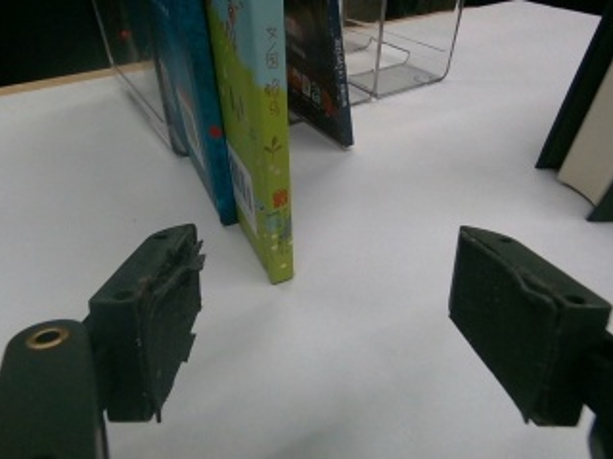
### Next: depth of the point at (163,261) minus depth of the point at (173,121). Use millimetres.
-207

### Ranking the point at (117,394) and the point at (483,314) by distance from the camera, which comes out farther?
point at (483,314)

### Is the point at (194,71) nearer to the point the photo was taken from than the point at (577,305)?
No.

